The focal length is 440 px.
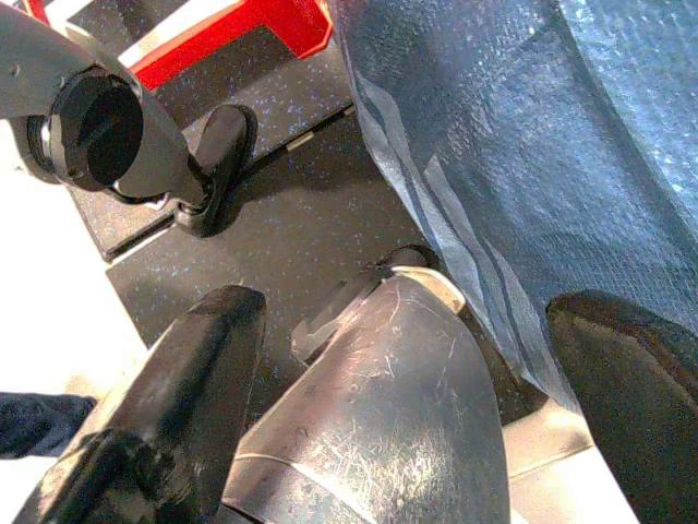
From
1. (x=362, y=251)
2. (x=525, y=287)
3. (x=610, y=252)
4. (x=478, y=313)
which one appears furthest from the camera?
(x=362, y=251)

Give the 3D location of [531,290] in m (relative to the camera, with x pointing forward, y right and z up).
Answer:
(0.225, 0.094, -0.017)

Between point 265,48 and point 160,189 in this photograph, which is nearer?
point 160,189

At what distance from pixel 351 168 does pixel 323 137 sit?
6.0 cm

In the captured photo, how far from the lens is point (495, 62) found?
15.6 centimetres

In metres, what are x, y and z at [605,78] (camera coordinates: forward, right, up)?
(0.109, 0.064, 0.045)

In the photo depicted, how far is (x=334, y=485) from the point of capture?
0.097 metres

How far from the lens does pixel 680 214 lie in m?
0.112

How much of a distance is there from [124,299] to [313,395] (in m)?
0.694

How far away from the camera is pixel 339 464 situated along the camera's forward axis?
10.2cm

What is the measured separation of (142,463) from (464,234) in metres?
0.264

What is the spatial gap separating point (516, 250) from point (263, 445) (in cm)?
15.7

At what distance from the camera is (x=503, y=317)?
31.7cm

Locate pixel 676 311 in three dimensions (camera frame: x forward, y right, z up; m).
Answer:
(0.135, 0.101, -0.017)

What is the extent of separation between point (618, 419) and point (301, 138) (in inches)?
23.80

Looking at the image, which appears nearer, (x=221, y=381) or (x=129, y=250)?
(x=221, y=381)

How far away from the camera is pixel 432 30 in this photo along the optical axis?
18.8 centimetres

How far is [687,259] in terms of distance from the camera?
119 millimetres

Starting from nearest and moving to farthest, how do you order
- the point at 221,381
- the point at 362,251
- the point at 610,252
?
the point at 221,381 → the point at 610,252 → the point at 362,251

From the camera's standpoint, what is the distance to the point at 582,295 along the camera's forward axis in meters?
0.093

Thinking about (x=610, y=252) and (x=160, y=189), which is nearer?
(x=610, y=252)

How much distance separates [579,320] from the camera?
0.289 feet

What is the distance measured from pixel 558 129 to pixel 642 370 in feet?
0.308
